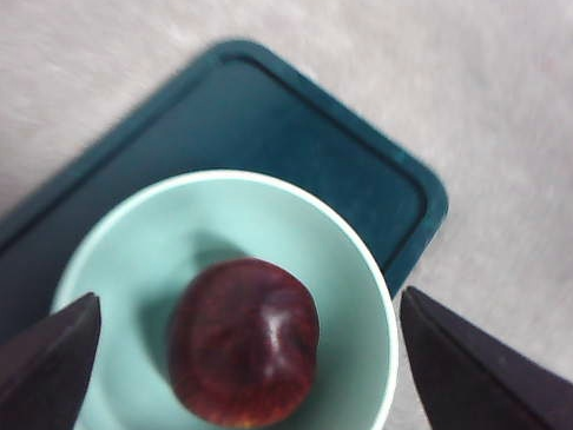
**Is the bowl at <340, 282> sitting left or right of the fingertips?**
Right

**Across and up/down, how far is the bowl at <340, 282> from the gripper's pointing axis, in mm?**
35mm to the right, 49mm down

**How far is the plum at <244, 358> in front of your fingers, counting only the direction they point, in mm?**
Around 50mm

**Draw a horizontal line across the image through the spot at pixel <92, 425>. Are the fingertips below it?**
No

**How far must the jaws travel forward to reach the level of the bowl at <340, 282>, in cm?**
Around 8.9cm

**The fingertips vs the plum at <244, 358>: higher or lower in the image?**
Higher

